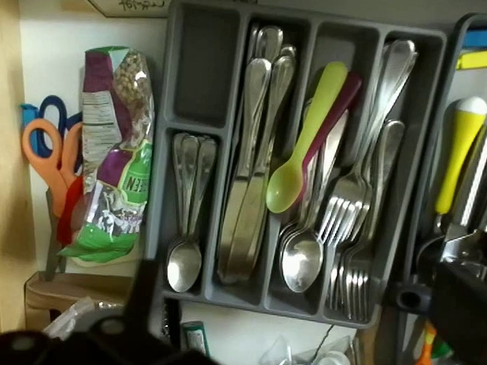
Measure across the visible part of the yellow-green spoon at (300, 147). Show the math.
True span ≈ 15.9 cm
Edge pixels: (273, 212), (338, 61)
Span in the image = √((338 - 273)² + (212 - 61)²) = 164 px
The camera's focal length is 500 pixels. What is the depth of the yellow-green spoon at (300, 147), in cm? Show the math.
Distance from the camera = focal length × true span / span in the image = 500 × 15.9 / 164 = 48.5 cm
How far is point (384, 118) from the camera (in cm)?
50.0
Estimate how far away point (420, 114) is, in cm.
48.3
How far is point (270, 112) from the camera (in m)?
0.504
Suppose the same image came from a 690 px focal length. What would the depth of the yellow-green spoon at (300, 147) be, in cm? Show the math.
Distance from the camera = focal length × true span / span in the image = 690 × 15.9 / 164 = 66.9 cm
